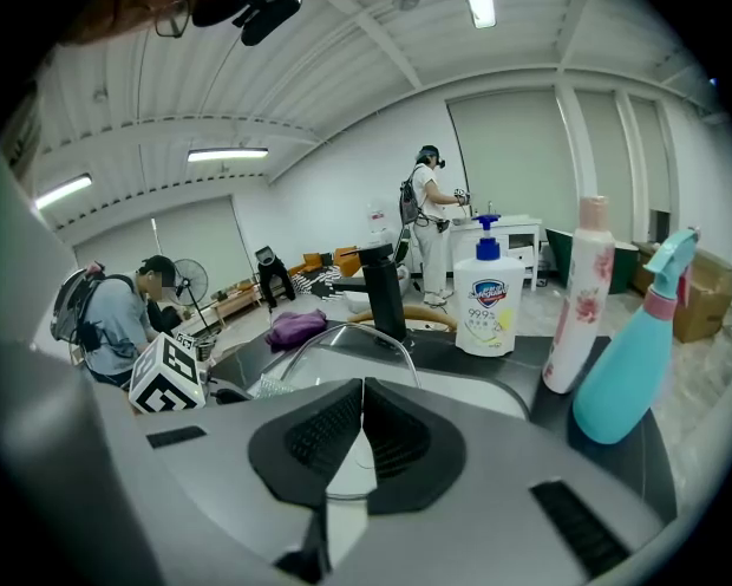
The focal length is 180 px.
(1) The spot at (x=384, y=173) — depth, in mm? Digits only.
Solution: 2409
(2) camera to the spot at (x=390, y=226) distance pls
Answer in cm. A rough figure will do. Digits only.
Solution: 268
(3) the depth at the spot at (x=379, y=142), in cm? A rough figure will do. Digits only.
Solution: 222
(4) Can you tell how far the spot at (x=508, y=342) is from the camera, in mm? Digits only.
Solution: 211
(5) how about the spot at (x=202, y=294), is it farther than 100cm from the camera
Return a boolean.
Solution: True
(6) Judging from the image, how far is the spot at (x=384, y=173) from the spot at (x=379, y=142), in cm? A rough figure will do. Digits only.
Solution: 49
